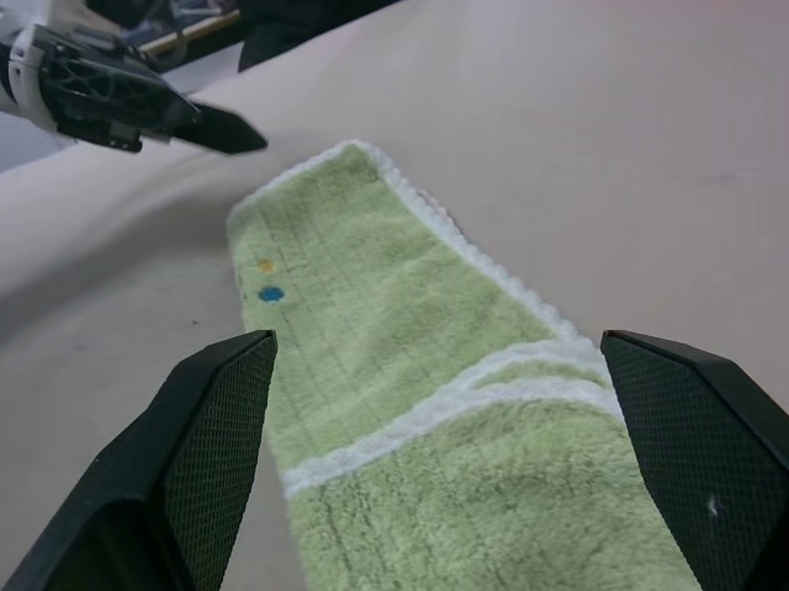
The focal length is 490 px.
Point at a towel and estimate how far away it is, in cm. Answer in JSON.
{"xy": [448, 436], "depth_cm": 16.1}
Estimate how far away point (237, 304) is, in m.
0.270
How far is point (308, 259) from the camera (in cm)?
26.4
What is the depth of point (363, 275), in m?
0.244
